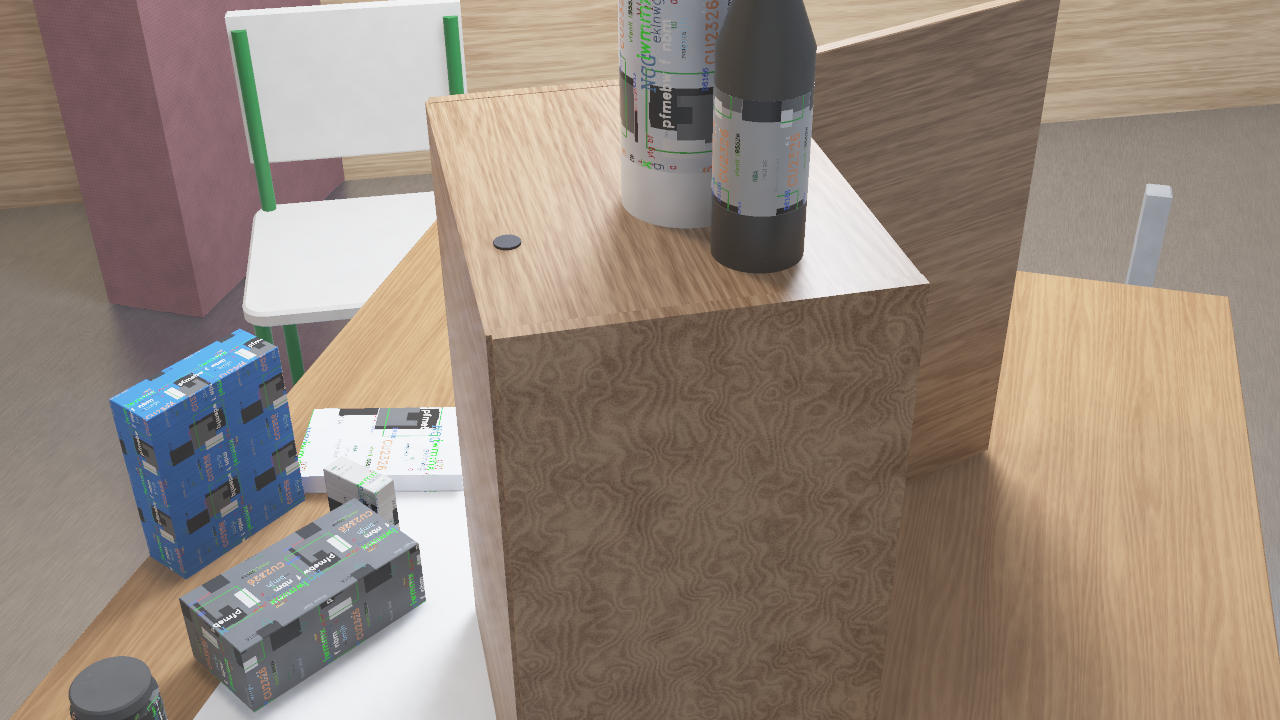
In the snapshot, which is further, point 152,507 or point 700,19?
point 152,507

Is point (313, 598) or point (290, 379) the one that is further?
point (290, 379)

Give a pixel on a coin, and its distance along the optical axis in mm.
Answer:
(507,242), 907 mm

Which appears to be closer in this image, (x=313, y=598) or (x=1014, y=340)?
(x=313, y=598)

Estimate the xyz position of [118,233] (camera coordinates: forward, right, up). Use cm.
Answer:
(318.5, -118.9, 28.8)

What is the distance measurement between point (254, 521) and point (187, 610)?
0.661 ft

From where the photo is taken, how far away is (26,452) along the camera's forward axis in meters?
2.83

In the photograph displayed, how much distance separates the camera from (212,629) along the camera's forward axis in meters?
1.28

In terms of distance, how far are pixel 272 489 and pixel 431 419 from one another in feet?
0.70

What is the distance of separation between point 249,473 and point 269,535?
0.08 metres

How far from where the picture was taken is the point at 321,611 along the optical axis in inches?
51.48

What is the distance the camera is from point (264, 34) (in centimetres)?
252.9

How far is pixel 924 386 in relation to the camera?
149.0cm

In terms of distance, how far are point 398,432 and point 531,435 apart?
31.16 inches

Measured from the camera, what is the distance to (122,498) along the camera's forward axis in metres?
2.70

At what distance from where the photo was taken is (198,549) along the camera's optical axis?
56.94 inches

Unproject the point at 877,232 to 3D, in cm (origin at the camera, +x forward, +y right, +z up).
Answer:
(91.8, 15.6, 8.4)

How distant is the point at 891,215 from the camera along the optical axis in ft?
4.38
